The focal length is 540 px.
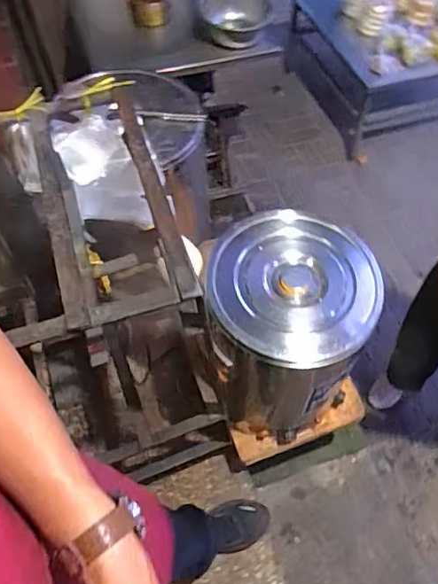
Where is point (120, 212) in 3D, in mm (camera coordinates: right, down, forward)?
(-200, -167, 1161)

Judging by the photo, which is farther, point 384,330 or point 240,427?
point 384,330

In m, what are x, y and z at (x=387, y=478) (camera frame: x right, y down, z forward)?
(0.595, 0.649, 1.836)

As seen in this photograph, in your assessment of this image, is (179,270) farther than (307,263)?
No

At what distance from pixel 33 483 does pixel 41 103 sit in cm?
76.8

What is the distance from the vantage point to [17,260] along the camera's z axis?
3.996ft

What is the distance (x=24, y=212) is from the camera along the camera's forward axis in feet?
3.69

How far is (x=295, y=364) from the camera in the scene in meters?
1.03

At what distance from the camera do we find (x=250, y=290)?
3.587 ft

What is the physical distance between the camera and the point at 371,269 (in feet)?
3.59

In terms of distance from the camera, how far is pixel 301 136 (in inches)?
109.43

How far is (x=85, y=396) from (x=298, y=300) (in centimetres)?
82.8

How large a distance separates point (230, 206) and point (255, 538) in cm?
128.1

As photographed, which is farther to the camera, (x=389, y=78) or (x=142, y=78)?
(x=389, y=78)

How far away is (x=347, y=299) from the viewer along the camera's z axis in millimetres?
1078

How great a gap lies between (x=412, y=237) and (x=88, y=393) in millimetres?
1454

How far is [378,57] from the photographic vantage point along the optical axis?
245.4 centimetres

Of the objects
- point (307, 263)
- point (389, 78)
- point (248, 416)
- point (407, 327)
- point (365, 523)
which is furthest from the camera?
point (389, 78)

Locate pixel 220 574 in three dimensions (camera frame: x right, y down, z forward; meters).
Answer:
(0.009, 0.695, 1.336)

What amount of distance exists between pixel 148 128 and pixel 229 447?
860mm

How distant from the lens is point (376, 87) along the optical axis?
239.7 centimetres

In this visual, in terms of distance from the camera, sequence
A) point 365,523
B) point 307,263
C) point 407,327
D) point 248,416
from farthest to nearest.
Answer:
1. point 407,327
2. point 365,523
3. point 248,416
4. point 307,263

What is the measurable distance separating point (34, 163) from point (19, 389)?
0.73 meters
